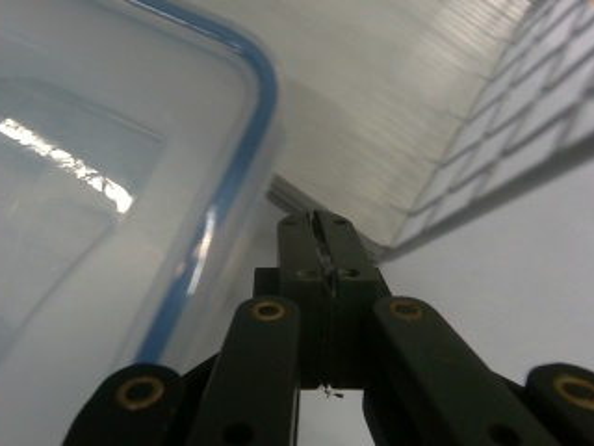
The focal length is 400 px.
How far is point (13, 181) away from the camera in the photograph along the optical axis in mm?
142

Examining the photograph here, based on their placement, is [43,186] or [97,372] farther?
[43,186]

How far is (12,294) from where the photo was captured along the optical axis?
0.118 meters

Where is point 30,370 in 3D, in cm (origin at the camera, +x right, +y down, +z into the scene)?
(-8.5, 4.7, 12.4)

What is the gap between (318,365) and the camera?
3.13 inches

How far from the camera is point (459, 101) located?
0.181 m

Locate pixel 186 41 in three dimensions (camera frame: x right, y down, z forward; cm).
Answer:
(-4.7, -7.6, 16.7)

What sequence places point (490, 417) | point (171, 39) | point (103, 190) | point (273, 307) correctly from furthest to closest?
1. point (171, 39)
2. point (103, 190)
3. point (273, 307)
4. point (490, 417)

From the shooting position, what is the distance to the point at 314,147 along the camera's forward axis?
0.157 meters

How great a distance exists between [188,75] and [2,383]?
0.425 ft

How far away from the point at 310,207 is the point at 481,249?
77 mm

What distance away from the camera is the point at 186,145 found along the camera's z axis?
0.156 meters

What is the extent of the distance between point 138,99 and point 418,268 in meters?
0.132

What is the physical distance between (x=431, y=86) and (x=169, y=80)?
11.2 centimetres

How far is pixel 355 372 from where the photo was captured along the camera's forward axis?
7.9cm

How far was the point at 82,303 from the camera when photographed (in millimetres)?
117

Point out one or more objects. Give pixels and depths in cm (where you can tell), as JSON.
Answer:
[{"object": "basket", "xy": [535, 103]}, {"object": "box", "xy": [52, 186], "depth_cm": 14.2}]

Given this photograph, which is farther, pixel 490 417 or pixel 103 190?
pixel 103 190
